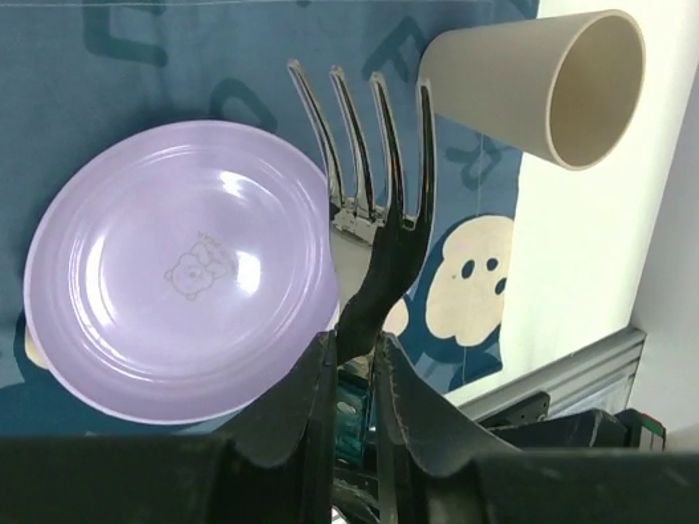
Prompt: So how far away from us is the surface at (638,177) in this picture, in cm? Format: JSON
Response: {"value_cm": 58.8}

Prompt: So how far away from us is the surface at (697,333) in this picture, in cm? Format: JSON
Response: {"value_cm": 68.4}

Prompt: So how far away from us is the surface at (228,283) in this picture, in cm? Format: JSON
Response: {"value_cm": 35.2}

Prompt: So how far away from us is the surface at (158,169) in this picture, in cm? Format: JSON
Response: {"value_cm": 29.4}

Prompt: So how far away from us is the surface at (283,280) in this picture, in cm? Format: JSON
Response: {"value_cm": 37.3}

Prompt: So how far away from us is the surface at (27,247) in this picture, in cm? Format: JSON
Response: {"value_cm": 28.1}

